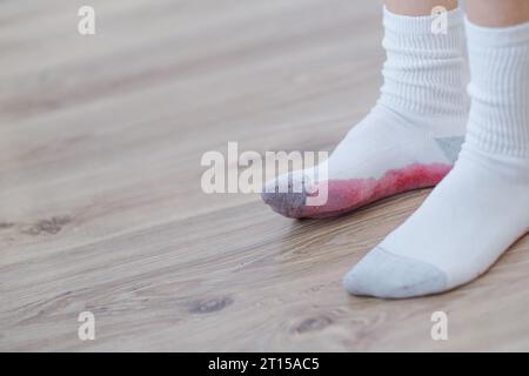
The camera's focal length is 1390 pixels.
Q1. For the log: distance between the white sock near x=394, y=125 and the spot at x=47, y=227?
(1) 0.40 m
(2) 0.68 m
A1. (1)

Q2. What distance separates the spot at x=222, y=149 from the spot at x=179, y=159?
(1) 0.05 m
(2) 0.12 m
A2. (1)

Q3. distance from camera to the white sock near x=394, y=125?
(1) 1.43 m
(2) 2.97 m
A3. (1)

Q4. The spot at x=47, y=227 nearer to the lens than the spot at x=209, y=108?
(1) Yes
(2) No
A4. (1)

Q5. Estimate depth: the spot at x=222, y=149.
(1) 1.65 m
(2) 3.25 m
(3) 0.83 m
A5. (1)

